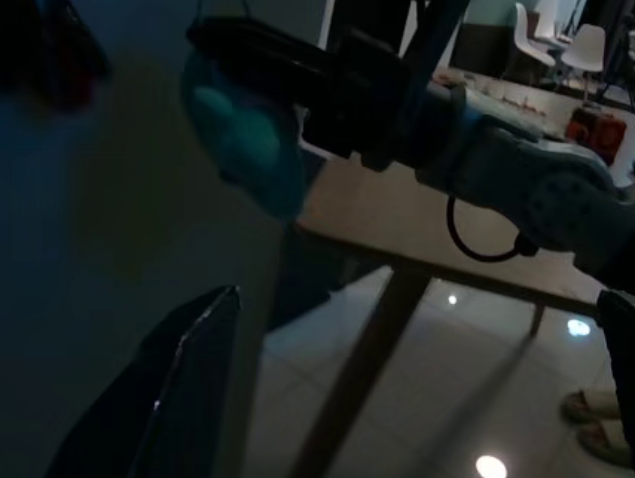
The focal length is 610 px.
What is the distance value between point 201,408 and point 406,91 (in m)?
0.23

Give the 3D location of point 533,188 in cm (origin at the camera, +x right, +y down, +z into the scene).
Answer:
(11.4, -2.7, 30.8)

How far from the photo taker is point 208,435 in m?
0.09

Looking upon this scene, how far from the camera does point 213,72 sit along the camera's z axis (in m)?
0.28

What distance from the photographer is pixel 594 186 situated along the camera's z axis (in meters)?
0.30

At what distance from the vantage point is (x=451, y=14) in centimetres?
30.2

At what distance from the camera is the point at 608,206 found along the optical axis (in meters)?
0.30

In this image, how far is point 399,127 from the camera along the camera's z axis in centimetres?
29.8

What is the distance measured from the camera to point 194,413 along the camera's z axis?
0.09 meters

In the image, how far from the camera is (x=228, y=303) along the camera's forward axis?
0.350ft

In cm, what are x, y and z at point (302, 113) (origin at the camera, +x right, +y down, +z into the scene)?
(-0.6, -6.2, 30.3)

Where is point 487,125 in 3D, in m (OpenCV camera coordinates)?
(0.089, -0.059, 0.308)

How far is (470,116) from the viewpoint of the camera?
1.009 feet

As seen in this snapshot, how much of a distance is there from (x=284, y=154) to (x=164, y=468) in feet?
0.71
